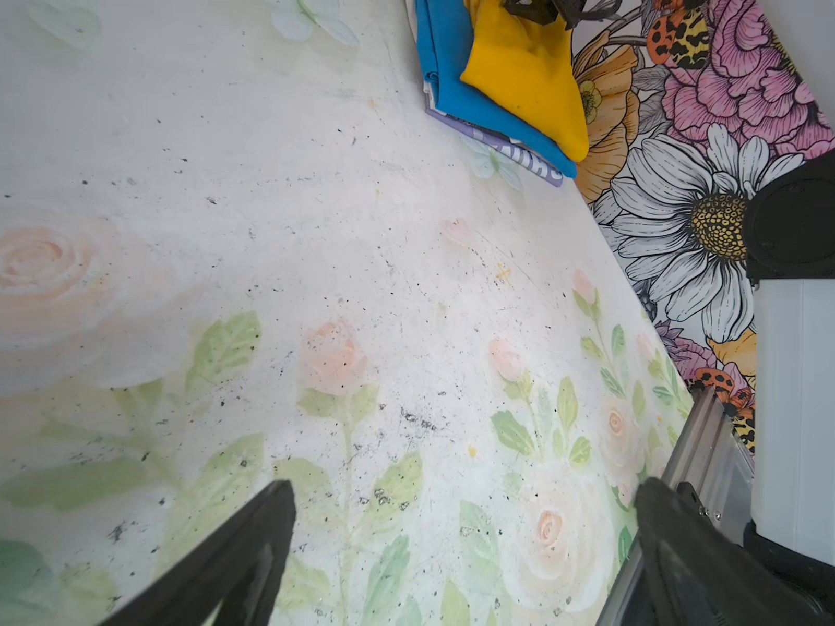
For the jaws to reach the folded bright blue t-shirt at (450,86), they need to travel 13 millimeters left, 111 millimeters up and 373 millimeters forward.
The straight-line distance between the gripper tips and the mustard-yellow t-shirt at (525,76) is 410 millimeters.
